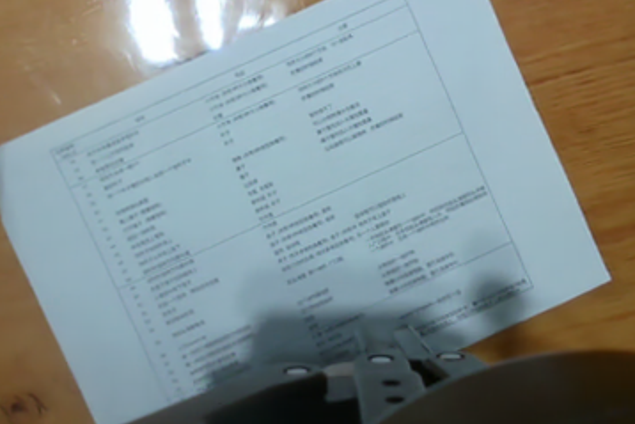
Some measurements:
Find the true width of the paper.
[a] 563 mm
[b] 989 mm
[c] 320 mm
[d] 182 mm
d
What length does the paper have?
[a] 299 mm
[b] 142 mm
a
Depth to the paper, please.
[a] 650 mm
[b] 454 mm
b
